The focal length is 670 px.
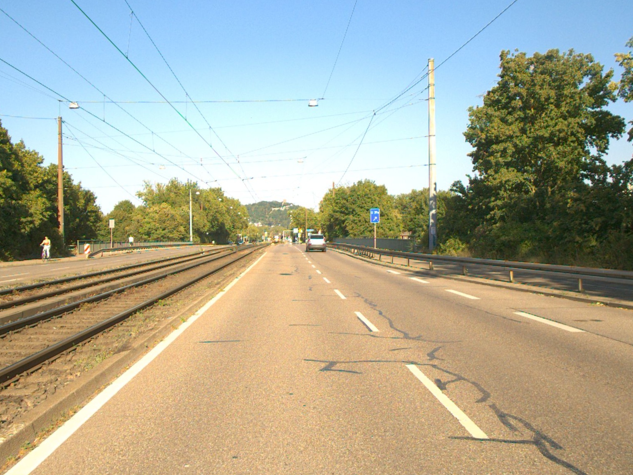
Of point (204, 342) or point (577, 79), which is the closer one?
point (204, 342)

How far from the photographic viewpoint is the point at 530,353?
356 inches

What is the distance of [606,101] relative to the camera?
33236 mm

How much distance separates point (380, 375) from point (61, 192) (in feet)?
191

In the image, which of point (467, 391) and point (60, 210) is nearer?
point (467, 391)

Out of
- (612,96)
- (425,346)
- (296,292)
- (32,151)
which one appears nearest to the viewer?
(425,346)

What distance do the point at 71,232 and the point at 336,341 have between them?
66421mm

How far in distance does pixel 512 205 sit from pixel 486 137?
3.52 metres

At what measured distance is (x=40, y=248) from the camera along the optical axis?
5490cm

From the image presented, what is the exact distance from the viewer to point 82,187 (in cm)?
7404

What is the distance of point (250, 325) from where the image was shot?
1165 centimetres

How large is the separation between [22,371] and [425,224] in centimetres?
4020

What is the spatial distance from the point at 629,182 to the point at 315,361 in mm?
21835

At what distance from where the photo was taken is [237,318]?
41.6 feet

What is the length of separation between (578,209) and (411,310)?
15.0 m

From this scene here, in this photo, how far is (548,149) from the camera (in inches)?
1270

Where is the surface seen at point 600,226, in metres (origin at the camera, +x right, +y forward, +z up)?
(10.54, 24.99, 0.39)

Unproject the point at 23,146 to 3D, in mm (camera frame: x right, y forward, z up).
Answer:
(-26341, 59129, 7801)

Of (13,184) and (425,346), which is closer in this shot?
(425,346)

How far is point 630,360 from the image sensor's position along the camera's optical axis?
8.55 metres

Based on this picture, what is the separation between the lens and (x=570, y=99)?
3383 centimetres

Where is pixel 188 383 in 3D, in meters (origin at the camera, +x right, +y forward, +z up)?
(-1.34, 6.96, -1.46)

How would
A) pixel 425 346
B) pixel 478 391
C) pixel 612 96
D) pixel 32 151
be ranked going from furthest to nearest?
pixel 32 151 → pixel 612 96 → pixel 425 346 → pixel 478 391
